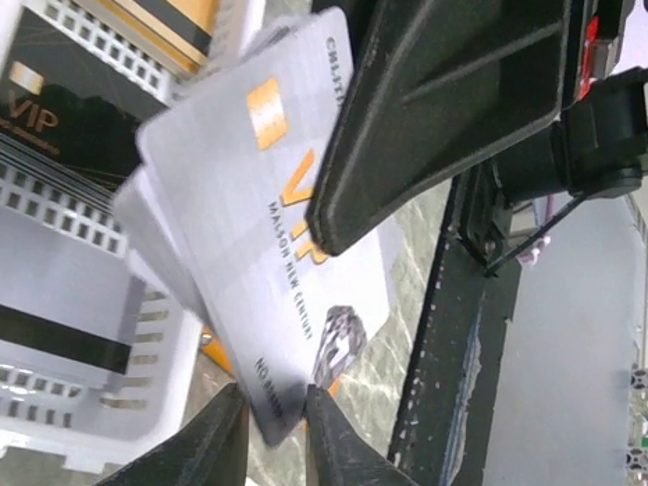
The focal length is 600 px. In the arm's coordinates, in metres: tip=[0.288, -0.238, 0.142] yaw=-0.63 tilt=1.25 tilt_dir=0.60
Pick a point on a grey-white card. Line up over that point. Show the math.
Grey-white card: pixel (270, 227)
Spot straight below the gripper: (277, 398)
Offset right in the image ~ -0.027 m
Offset up in the image ~ 0.031 m
Image right, in the arm's axes = (cos(yaw), sin(yaw)) = (cos(-0.63), sin(-0.63)) = (0.808, -0.589)
Image up, in the arm's axes = (-sin(yaw), cos(yaw)) = (0.589, 0.808)
Move = offset right * image right + offset up * image up = -0.027 * (0.808, -0.589) + 0.031 * (0.589, 0.808) = (-0.004, 0.041) m
New position = tip + move = (0.288, -0.238) + (-0.004, 0.041) = (0.284, -0.197) m
Length of the move = sqrt((-0.004)**2 + 0.041**2) = 0.041 m
Lined up before moving (within 0.02 m)? 0.041 >= 0.02, so no
